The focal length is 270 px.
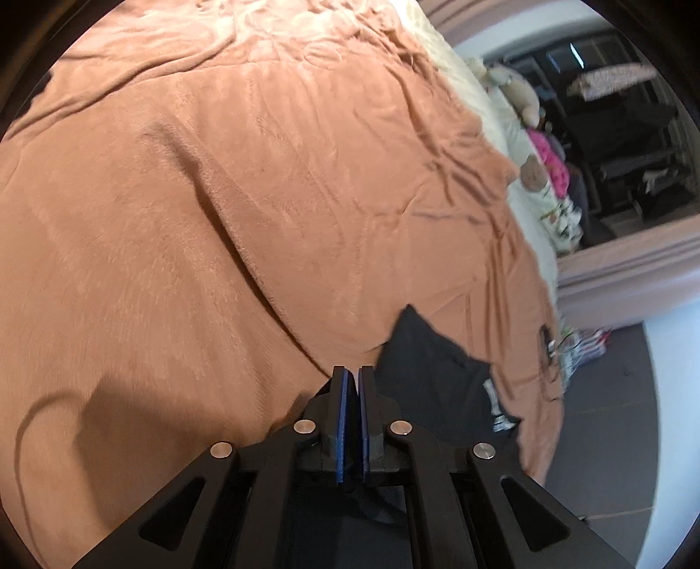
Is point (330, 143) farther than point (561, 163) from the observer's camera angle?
No

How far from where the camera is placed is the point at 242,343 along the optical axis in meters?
0.129

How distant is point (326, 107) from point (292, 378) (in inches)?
10.25

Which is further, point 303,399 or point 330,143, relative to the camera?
point 330,143

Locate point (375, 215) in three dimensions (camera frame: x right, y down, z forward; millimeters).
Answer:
(22, -80, 234)

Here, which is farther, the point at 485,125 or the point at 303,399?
the point at 485,125

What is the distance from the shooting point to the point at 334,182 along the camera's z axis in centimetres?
20.8

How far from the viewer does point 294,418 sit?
138mm

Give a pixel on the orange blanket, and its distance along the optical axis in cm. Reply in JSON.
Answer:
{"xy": [218, 218], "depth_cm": 13.3}

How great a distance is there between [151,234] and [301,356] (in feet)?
0.354

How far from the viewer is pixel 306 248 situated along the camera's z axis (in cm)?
17.1

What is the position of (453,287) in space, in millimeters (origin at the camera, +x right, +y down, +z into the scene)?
(123, -19, 309)

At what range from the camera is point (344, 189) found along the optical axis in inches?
8.43

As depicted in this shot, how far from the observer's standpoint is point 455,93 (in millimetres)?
480

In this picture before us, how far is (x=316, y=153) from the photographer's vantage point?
0.202 meters

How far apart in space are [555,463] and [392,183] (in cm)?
176.7

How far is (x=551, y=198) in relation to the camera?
1.088 meters

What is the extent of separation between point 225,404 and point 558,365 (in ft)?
3.157
